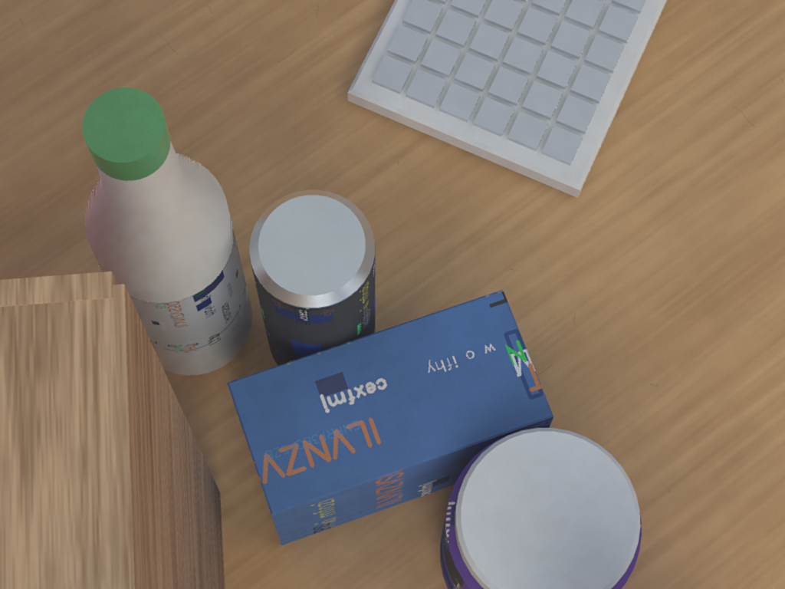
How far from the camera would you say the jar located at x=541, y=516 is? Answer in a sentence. The camera is separated from the jar located at x=541, y=516 by 67.4 cm.
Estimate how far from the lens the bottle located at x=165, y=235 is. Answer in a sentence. The camera depth at the bottle located at x=165, y=235 is 64.1 cm.
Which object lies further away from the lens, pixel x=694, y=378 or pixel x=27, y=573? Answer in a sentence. Given pixel x=694, y=378 and pixel x=27, y=573, the farther one from the lens is pixel x=694, y=378.
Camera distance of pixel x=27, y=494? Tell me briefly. The depth of pixel x=27, y=494 is 46.0 cm.
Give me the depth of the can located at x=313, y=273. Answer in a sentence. The distance between the lens and the can located at x=313, y=273 is 67.0 cm.
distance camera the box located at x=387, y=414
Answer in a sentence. In this image, the depth of the box located at x=387, y=414 is roughly 70.8 cm.
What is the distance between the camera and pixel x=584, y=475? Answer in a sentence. The estimated depth of pixel x=584, y=475 from the camera is 68.0 cm.
